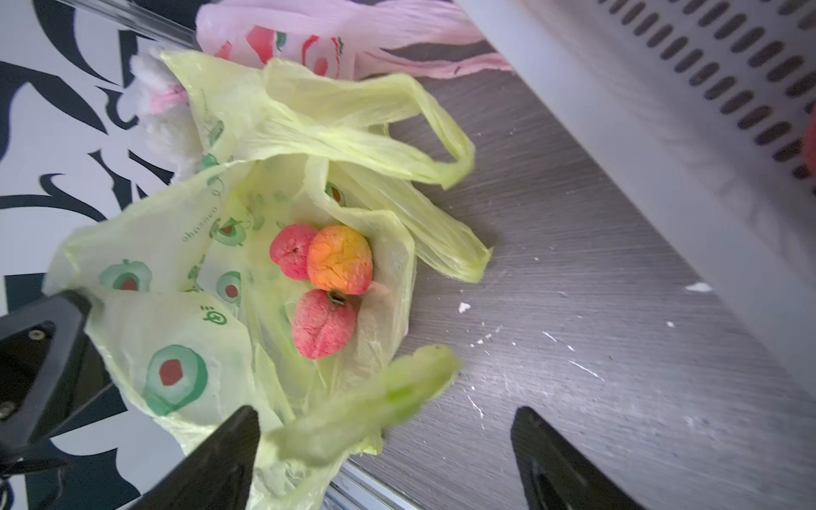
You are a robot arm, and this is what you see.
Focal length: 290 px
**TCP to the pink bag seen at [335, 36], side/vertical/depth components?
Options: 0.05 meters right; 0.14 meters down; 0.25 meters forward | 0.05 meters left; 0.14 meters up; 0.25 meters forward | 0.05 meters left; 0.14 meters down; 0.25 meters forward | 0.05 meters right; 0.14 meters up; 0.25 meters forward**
0.05 meters left; 0.14 meters up; 0.25 meters forward

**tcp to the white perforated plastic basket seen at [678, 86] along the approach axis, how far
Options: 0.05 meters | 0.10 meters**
0.10 meters

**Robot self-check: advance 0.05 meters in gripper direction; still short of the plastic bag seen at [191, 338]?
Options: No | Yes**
Yes

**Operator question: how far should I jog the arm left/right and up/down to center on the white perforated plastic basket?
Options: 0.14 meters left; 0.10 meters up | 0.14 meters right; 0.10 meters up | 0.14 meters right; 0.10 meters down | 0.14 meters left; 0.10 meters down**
0.14 meters right; 0.10 meters up

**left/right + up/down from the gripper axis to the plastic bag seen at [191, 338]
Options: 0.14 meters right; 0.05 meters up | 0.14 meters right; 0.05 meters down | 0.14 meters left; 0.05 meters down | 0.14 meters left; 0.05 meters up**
0.14 meters left; 0.05 meters down

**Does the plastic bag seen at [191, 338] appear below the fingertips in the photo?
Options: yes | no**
no

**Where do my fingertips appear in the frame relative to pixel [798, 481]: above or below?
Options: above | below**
above

